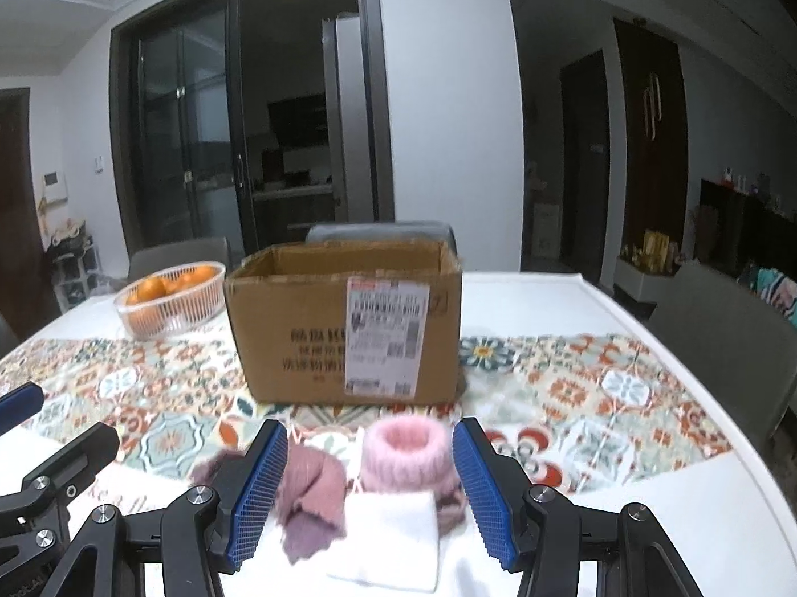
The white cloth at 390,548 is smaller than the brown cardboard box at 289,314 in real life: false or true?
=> true
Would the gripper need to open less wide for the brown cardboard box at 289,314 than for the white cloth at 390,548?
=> no
